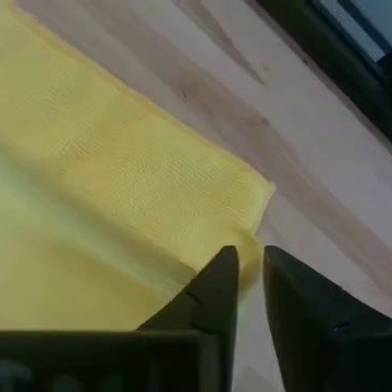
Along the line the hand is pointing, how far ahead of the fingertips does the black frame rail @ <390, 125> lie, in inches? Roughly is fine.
About 6 inches.
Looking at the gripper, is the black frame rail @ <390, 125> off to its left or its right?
My answer: right.
